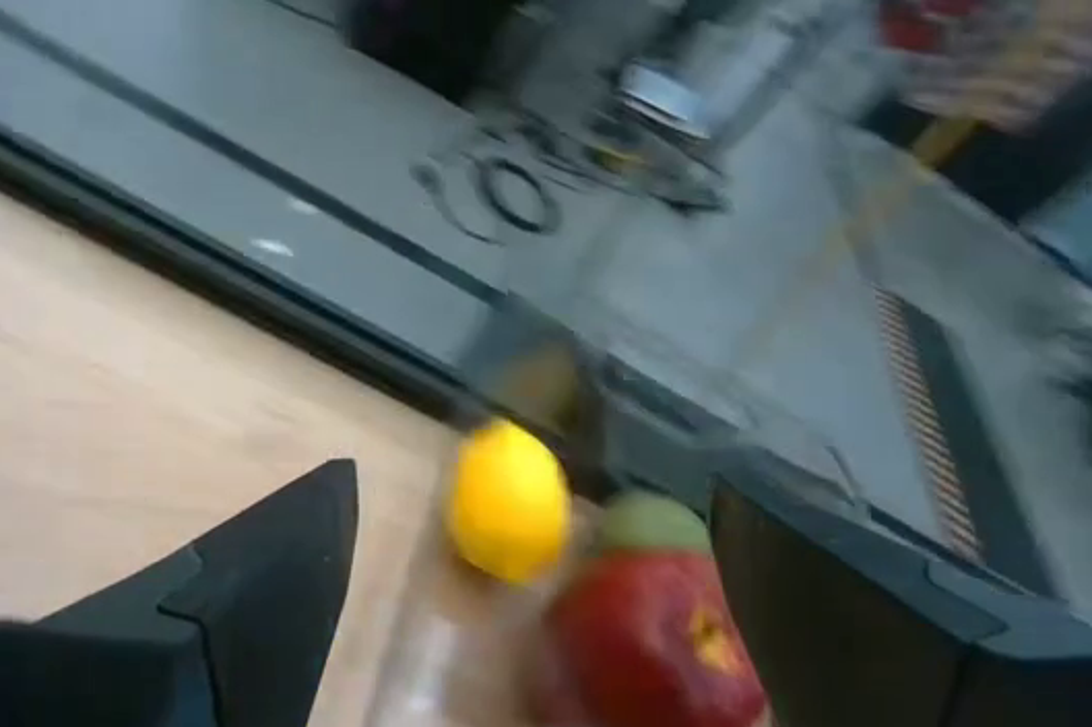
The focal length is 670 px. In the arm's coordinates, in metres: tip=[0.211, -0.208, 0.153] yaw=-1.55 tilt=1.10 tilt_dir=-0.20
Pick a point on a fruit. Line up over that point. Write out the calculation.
Fruit: at (508, 507)
Going straight down, the gripper lands at: (315, 721)
Offset right in the picture ≈ 0.056 m
Offset up in the picture ≈ 0.074 m
Picture right, in the arm's axes = (cos(yaw), sin(yaw)) = (cos(-1.55), sin(-1.55)) = (0.021, -1.000)
Picture up, in the arm's axes = (-sin(yaw), cos(yaw)) = (1.000, 0.021)
Move = offset right · picture right + offset up · picture up = 0.056 · (0.021, -1.000) + 0.074 · (1.000, 0.021) = (0.075, -0.054) m
Goal = tip + move = (0.211, -0.208) + (0.075, -0.054) = (0.286, -0.262) m
Distance to move = √(0.075² + (-0.054)²) = 0.092 m
Already lined up (within 0.02 m)? 0.092 ≥ 0.02, so no
